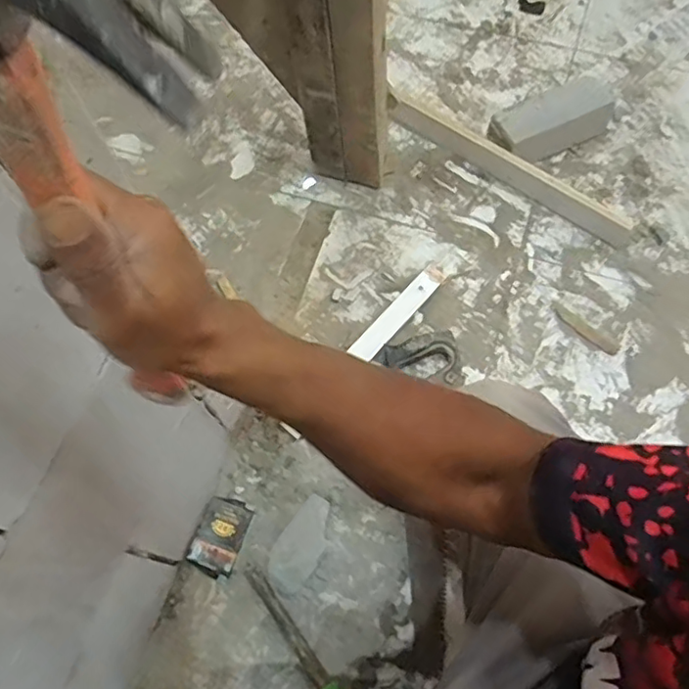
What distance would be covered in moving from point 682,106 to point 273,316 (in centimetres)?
83.4

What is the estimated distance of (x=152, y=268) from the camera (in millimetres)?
259

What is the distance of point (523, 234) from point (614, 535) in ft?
2.534

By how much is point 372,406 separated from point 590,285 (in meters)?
0.736

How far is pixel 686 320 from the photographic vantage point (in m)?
0.937

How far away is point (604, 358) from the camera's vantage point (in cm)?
91.3

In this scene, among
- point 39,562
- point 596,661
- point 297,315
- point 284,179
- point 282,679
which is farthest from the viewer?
point 284,179

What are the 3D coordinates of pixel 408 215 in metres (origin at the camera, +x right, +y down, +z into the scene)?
(0.110, -0.220, 1.033)

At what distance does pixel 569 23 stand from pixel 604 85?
0.583ft

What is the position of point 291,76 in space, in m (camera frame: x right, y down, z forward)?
(-0.081, -0.408, 0.919)

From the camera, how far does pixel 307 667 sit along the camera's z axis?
29.29 inches

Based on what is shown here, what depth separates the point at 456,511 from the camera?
378 mm

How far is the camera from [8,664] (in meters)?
0.482

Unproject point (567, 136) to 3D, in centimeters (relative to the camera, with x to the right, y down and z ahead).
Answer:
(39.0, -36.5, 105.8)

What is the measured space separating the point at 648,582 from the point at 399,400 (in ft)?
0.517

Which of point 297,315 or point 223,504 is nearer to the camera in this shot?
point 223,504

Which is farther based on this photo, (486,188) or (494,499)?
(486,188)

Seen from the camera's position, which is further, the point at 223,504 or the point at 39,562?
the point at 223,504

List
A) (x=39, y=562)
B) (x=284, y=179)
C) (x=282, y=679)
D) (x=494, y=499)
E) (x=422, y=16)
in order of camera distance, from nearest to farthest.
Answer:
(x=494, y=499), (x=39, y=562), (x=282, y=679), (x=284, y=179), (x=422, y=16)

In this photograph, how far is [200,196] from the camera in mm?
1068

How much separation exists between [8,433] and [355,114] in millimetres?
687

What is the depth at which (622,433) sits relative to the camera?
0.868 metres

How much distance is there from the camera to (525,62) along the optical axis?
1.155 m
